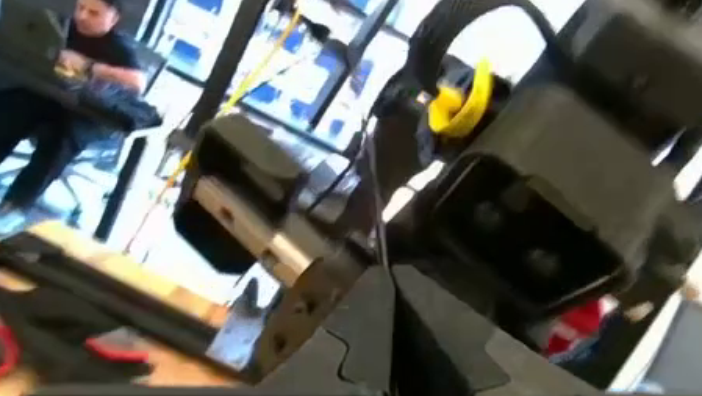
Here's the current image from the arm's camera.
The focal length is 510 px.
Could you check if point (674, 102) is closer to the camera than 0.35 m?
yes
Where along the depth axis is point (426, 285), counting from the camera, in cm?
Around 9.1 cm.
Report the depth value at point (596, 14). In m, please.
Close to 0.167 m.
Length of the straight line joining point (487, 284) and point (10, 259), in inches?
It's about 25.7 in.
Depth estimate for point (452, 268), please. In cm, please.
Around 16.2 cm.
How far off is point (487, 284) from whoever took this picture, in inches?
Roughly 6.3 in from the viewpoint.
